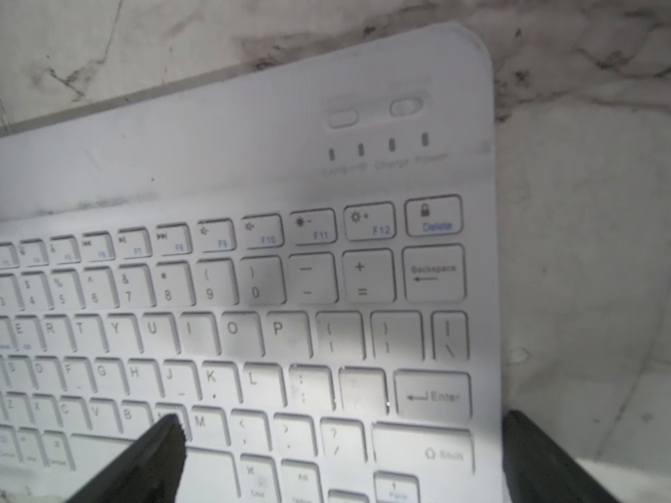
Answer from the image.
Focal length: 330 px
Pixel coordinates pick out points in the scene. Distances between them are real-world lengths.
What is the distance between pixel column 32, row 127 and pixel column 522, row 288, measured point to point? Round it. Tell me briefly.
Straight line: 7 inches.
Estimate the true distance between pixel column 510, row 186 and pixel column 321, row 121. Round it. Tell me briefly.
~2 inches
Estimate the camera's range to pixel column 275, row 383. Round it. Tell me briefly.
Close to 5 inches.
